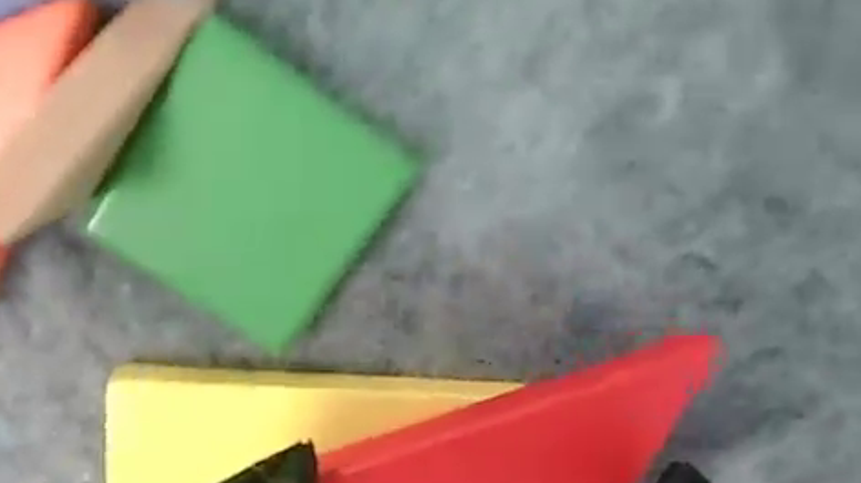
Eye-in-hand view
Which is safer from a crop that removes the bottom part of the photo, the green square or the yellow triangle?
the green square
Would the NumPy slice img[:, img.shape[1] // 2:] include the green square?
no
